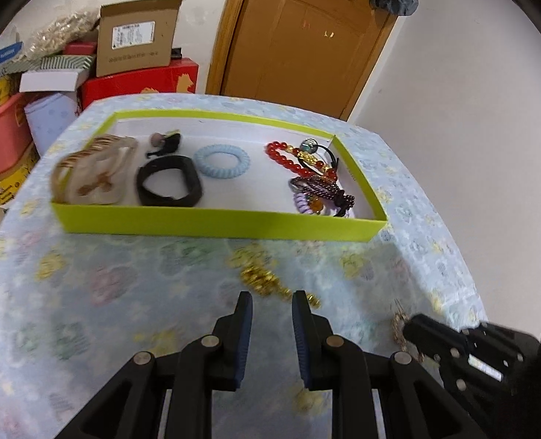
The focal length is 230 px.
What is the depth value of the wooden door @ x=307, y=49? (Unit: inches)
32.2

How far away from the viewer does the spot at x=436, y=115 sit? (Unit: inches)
34.0

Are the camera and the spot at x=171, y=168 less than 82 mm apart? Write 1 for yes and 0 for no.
0

